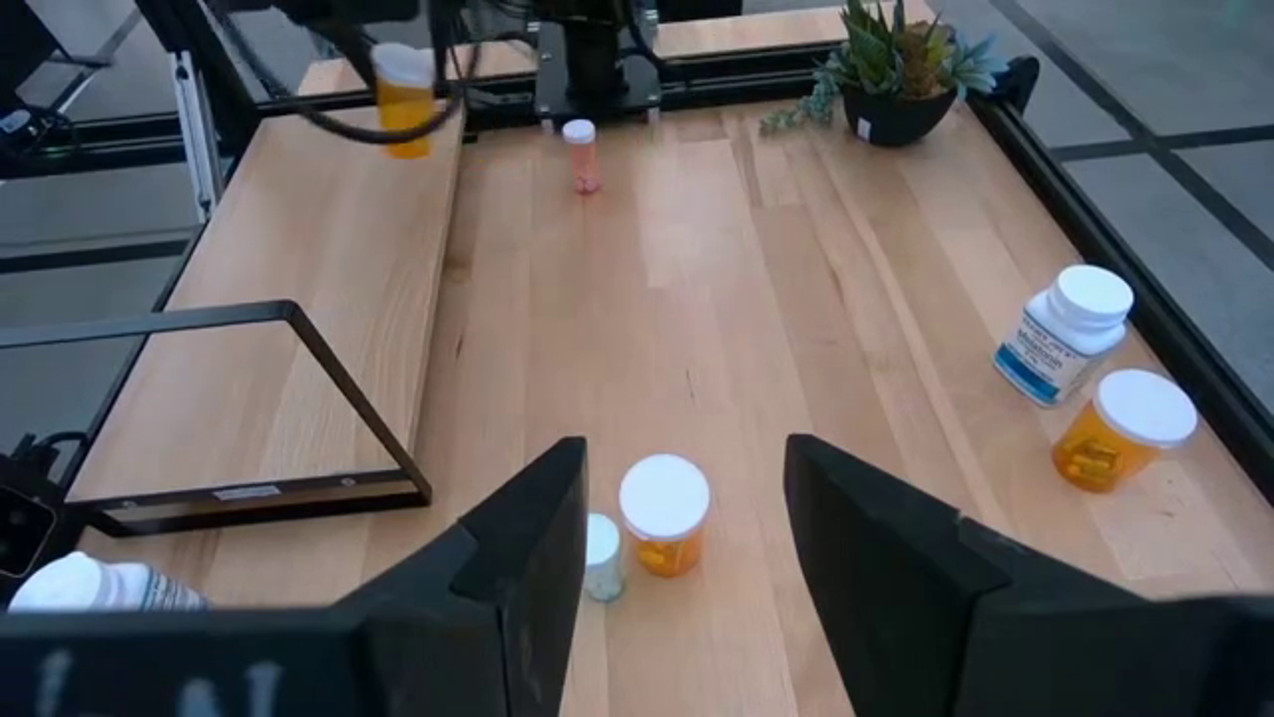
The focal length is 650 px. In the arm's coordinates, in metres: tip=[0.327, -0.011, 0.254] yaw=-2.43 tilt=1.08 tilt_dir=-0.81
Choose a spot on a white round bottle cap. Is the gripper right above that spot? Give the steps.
White round bottle cap: at (665, 496)
Going straight down, the gripper lands: below the image
Gap right in the image ≈ -0.012 m
Gap up in the image ≈ 0.101 m
Image right, in the arm's axes = (cos(yaw), sin(yaw)) = (cos(-2.43), sin(-2.43)) = (-0.757, -0.653)
Image up, in the arm's axes = (-sin(yaw), cos(yaw)) = (0.653, -0.757)
Move = gap right × image right + gap up × image up = -0.012 × (-0.757, -0.653) + 0.101 × (0.653, -0.757) = (0.075, -0.069) m
New position = tip + move = (0.327, -0.011) + (0.075, -0.069) = (0.402, -0.080) m
Length of the move = √(0.075² + (-0.069)²) = 0.102 m
Lined up (within 0.02 m)? 0.102 ≥ 0.02, so no
